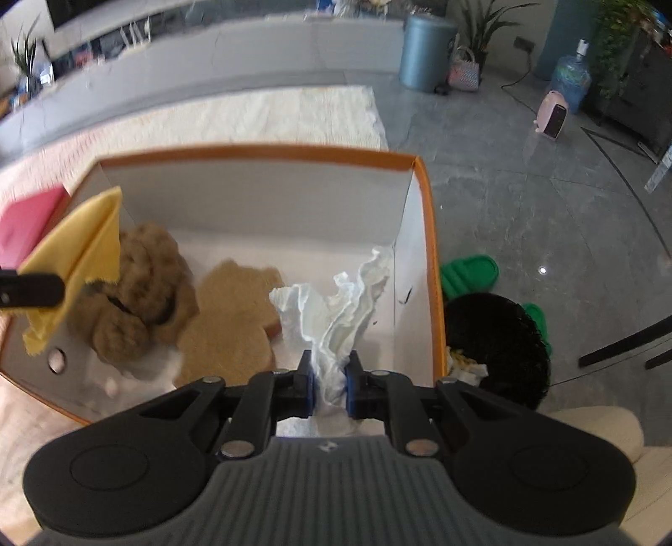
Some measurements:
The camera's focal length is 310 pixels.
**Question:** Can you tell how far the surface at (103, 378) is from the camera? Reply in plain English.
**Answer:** Seen from the camera, the surface at (103, 378) lies at a depth of 22.5 cm.

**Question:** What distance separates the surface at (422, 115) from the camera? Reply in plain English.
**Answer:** The surface at (422, 115) appears at a camera distance of 117.5 cm.

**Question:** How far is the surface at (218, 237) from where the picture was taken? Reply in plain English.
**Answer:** Measured from the camera, the surface at (218, 237) is 30.1 cm away.

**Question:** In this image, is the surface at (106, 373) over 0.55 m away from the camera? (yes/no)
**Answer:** No

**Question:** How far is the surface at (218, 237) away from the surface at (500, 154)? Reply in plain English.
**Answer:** The actual distance between the surface at (218, 237) and the surface at (500, 154) is close to 119.8 cm.

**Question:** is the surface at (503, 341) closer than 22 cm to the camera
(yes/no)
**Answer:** No

